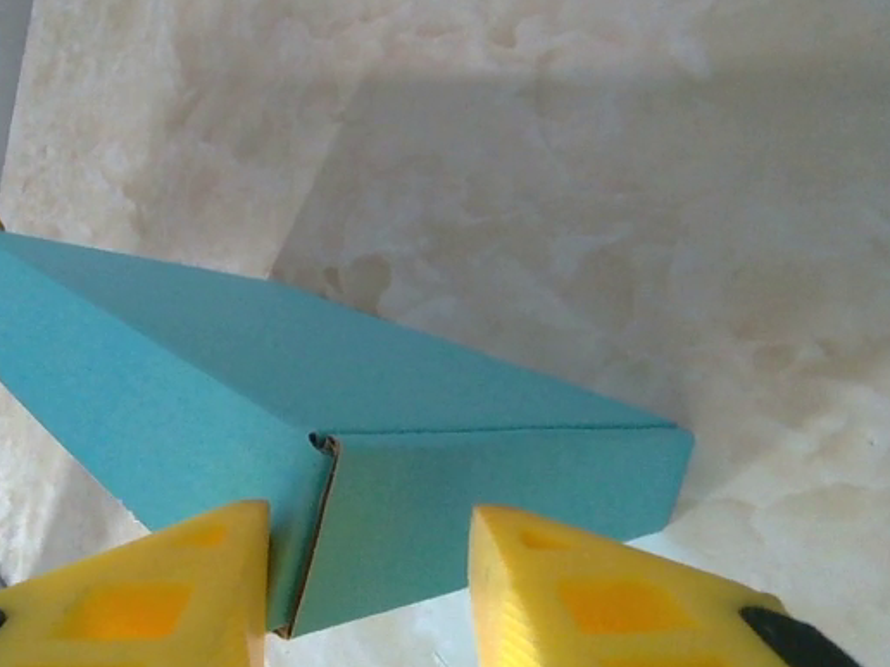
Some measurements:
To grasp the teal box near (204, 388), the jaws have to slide left.
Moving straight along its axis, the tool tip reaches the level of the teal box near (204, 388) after 3 cm.
